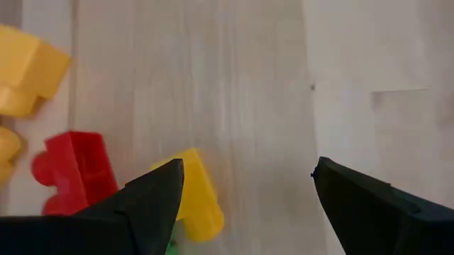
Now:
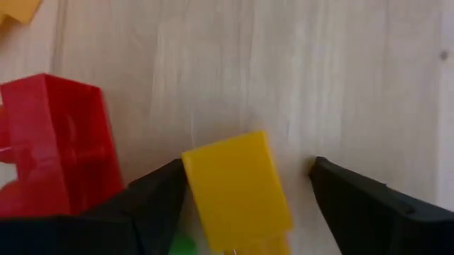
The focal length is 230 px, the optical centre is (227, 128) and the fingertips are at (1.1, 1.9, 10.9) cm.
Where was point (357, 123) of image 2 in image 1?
[264, 135]
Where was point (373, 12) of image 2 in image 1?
[266, 66]
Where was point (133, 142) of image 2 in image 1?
[124, 166]
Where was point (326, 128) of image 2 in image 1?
[245, 140]
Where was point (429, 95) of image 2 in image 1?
[307, 112]
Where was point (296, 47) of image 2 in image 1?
[220, 92]
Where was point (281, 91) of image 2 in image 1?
[214, 120]
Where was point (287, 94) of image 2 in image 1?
[218, 122]
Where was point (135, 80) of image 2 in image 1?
[122, 126]
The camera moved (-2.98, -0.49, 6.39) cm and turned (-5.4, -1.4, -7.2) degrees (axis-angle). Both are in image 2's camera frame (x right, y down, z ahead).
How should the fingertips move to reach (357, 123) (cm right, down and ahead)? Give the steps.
Same point in image 1: (264, 135)
Lens distortion: small
With the camera's turn undone = (264, 135) rotated by (5.4, 1.4, 7.2) degrees = (270, 118)
Shift in x = 270 − 357 = -87 px
Pixels from centre = 270 − 227 = 43 px
Depth = (focal length × move right − pixels from centre × move ahead) ÷ shift = (230 × (-2.98) − 43 × 6.39) ÷ (-87) = (-685.4 − 274.77) ÷ (-87) = -960.17 ÷ (-87) = 11.0 cm
Right of the camera = (x − centre x) × depth ÷ focal length = (357 − 227) × 11.0 ÷ 230 = 6.2 cm
Down from the camera = (y − centre y) × depth ÷ focal length = (123 − 128) × 11.0 ÷ 230 = -0.2 cm
From the fingertips = (right, down, depth) − fingertips = (6.2, -0.2, 11.0) − (1.1, 1.9, 10.9) = (5.1, -2.1, 0.1) cm
Between the fingers? no
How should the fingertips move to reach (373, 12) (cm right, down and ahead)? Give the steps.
Same point in image 1: (266, 66)
Lens distortion: small
With the camera's turn undone = (266, 66) rotated by (5.4, 1.4, 7.2) degrees = (282, 48)
Shift in x = 282 − 373 = -91 px
Pixels from centre = 282 − 227 = 55 px
Depth = (focal length × move right − pixels from centre × move ahead) ÷ shift = (230 × (-2.98) − 55 × 6.39) ÷ (-91) = (-685.4 − 351.45) ÷ (-91) = -1036.85 ÷ (-91) = 11.4 cm
Right of the camera ≈ 7.3 cm
Down from the camera ≈ -5.9 cm
From the fingertips = (right, down, depth) − fingertips = (7.3, -5.9, 11.4) − (1.1, 1.9, 10.9) = (6.2, -7.8, 0.5) cm
Between the fingers? no
